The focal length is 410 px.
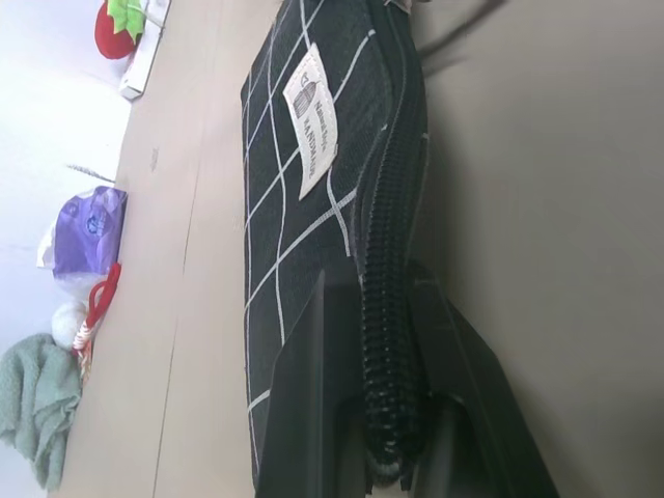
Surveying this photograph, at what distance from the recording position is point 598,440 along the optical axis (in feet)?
0.246

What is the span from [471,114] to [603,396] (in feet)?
0.257

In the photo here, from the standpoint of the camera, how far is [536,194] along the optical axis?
0.315ft

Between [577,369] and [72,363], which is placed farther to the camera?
[72,363]

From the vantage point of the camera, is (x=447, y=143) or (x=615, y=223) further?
(x=447, y=143)

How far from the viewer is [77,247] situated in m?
0.495

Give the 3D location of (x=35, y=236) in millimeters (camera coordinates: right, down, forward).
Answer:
(-422, -21, 575)

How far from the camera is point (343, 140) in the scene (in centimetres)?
12.5

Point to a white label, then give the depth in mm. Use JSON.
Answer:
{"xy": [311, 119], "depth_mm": 150}

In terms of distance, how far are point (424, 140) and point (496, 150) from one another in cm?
2.5

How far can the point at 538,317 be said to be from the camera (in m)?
0.088

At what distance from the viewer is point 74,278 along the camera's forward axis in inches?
19.30

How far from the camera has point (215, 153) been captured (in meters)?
0.288

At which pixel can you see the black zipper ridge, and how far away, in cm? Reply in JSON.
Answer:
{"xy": [386, 208], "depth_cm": 7.7}

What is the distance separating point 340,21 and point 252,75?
0.341 feet

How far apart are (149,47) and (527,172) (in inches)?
27.43

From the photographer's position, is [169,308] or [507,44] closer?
[507,44]

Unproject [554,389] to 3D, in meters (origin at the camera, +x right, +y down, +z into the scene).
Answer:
(0.045, 0.028, 0.082)

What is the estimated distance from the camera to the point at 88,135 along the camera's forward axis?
2.162ft
